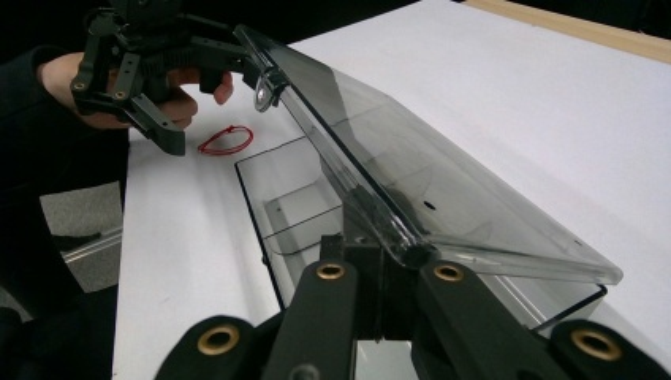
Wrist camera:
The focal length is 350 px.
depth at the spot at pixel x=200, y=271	236 millimetres
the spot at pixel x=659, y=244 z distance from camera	191 millimetres
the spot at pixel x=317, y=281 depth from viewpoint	65 millimetres
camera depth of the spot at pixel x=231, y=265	235 millimetres
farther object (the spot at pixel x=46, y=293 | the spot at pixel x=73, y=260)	The spot at pixel x=73, y=260
